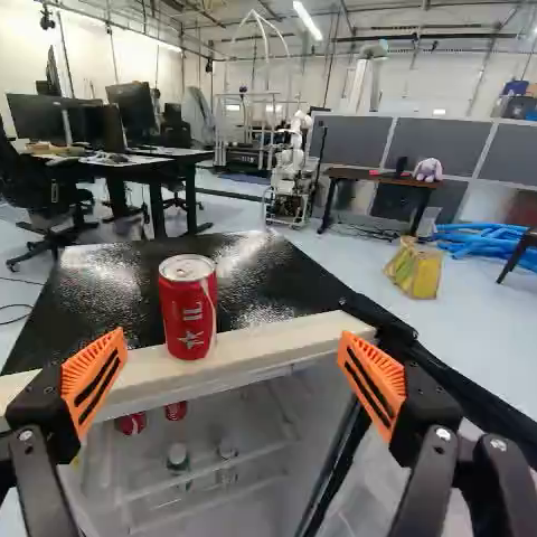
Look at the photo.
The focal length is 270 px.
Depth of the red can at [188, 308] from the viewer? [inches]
Maybe 10.0 in.

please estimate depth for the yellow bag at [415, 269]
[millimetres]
Looks like 1886 mm.

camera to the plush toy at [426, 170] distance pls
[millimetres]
2560 mm.

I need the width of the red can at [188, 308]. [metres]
Roughly 0.054 m.

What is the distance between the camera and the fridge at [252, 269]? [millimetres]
484 mm from the camera.

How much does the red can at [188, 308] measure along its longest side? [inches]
Probably 4.4 in.

